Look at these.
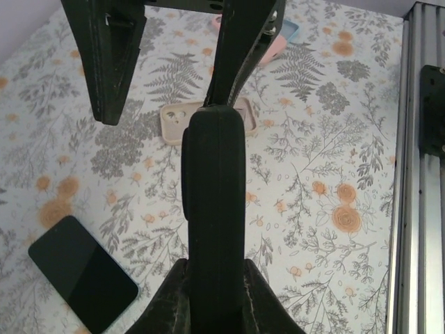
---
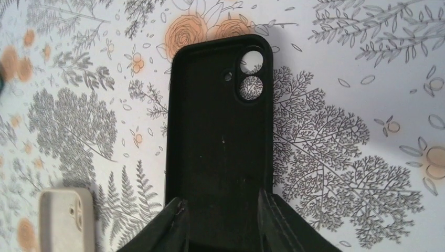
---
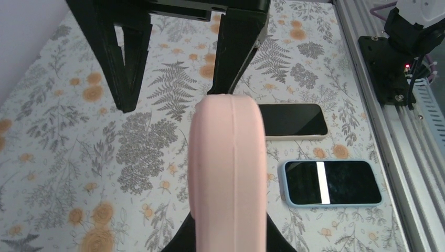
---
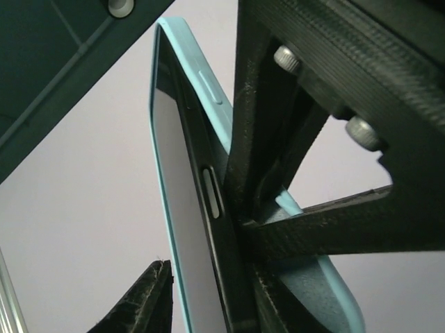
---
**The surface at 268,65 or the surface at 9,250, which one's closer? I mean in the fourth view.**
I'd say the surface at 268,65.

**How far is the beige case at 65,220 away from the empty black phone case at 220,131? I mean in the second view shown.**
20.1 centimeters

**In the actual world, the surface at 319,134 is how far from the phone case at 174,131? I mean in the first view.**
I get 23.5 centimeters.

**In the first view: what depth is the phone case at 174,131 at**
Estimated at 47.6 centimeters.

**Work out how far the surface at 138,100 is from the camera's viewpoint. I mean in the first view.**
It's 50.8 centimeters away.

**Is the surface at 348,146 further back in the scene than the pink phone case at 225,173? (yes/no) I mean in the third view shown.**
yes

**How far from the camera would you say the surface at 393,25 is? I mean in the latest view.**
It's roughly 4.3 centimeters from the lens.

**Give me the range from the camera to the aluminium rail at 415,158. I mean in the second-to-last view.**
Looks like 39.5 centimeters.

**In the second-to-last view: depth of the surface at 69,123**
The camera is 41.4 centimeters from the surface at 69,123.

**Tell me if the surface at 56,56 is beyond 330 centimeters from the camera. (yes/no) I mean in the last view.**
no

